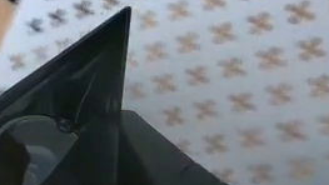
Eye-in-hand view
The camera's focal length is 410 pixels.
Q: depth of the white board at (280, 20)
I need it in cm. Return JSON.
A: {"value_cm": 12.8}
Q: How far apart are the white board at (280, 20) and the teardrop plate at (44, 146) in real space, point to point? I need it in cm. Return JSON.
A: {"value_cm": 7.9}
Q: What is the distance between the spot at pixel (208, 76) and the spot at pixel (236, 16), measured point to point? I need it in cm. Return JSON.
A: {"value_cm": 2.1}
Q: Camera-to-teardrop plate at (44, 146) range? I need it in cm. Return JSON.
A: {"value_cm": 11.5}
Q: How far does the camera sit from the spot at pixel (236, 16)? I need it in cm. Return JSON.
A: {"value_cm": 13.1}
